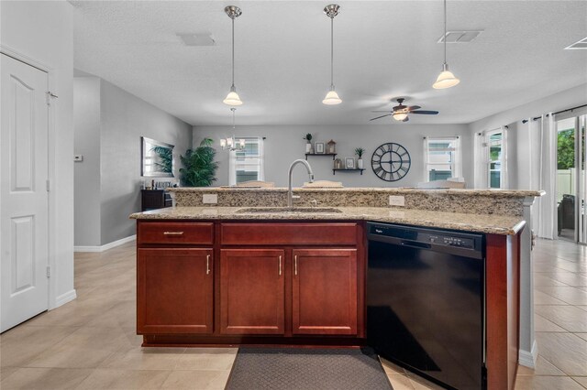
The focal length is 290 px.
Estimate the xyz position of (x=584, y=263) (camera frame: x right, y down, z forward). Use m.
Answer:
(3.88, 0.91, 3.93)

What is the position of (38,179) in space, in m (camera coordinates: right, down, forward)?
(-2.09, -0.12, 2.42)

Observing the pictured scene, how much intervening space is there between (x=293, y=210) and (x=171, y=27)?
8.00 feet

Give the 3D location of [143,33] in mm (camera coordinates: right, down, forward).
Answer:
(-1659, -1791, 3264)

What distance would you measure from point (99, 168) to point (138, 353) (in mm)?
3709

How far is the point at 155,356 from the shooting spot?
1.87 meters

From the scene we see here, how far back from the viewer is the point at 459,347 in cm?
143

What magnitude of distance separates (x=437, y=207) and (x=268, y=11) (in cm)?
237

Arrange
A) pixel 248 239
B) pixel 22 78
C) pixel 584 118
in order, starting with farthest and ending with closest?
pixel 584 118
pixel 22 78
pixel 248 239

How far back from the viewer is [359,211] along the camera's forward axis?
6.72 feet

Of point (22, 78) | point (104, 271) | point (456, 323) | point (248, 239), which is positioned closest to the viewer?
point (456, 323)

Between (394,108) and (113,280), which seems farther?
(394,108)

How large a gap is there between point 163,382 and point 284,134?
7.20 metres

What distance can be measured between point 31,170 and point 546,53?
5761mm

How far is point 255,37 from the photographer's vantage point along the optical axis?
11.0ft

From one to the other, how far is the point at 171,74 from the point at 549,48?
200 inches

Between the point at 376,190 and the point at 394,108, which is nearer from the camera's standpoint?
the point at 376,190

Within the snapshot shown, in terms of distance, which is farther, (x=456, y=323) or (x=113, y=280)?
(x=113, y=280)

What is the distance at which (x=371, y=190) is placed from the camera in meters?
2.40

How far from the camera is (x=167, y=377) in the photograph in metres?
1.66

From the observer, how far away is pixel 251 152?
838cm

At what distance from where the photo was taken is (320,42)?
11.4 feet

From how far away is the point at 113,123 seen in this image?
4.93 meters
